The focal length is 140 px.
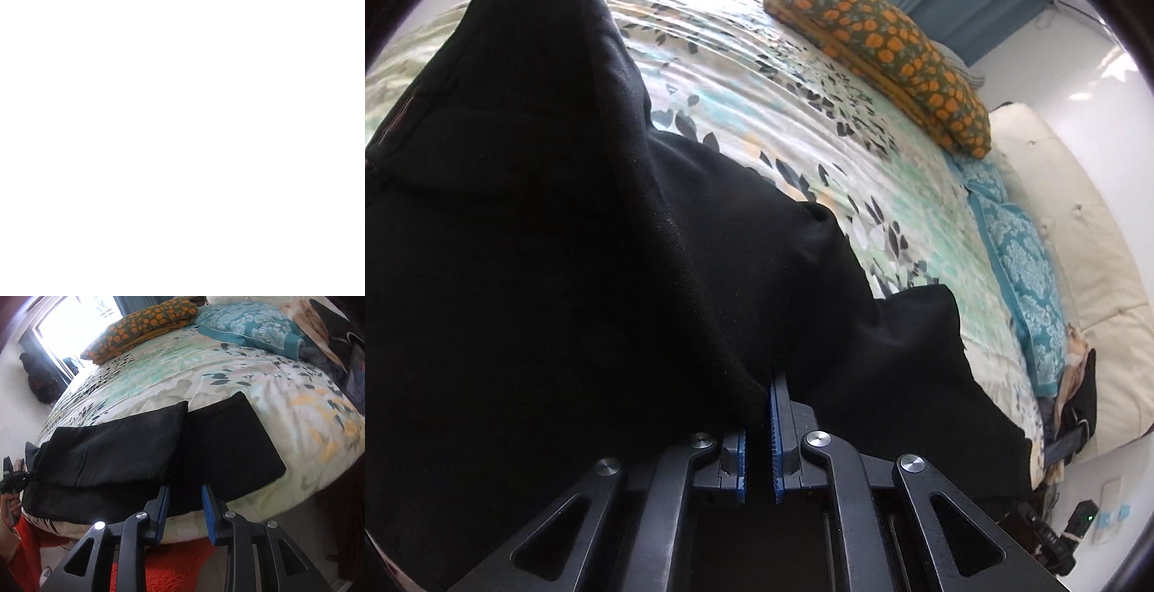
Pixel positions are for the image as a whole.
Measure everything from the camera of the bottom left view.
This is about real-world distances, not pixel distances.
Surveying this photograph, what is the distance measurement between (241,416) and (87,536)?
0.18 metres

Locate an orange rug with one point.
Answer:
(182, 569)

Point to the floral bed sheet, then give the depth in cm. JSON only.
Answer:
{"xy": [296, 398], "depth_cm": 15.4}

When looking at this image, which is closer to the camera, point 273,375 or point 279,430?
point 279,430

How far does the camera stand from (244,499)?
0.442 feet

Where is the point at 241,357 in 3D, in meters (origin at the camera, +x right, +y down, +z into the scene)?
(0.143, -0.235, 0.269)

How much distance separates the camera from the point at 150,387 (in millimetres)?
308

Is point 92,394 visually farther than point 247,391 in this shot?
Yes

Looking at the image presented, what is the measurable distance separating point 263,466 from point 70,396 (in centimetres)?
116.5

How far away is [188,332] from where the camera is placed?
0.61m

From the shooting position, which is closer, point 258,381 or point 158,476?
point 158,476

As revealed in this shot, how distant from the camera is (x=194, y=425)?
0.18 m

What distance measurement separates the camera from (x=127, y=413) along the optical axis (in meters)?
0.27

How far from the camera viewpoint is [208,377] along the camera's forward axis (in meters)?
0.25

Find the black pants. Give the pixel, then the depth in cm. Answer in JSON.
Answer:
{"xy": [228, 444], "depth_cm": 14.8}

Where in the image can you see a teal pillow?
(251, 330)

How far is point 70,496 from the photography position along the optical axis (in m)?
0.19

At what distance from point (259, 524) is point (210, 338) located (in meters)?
0.67

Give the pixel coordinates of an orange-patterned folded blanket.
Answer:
(141, 326)

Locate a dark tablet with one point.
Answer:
[356, 380]

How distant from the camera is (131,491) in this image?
0.16 m

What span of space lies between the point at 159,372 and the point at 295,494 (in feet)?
1.35

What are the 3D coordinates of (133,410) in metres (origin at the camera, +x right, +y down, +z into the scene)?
(-0.106, -0.088, 0.270)
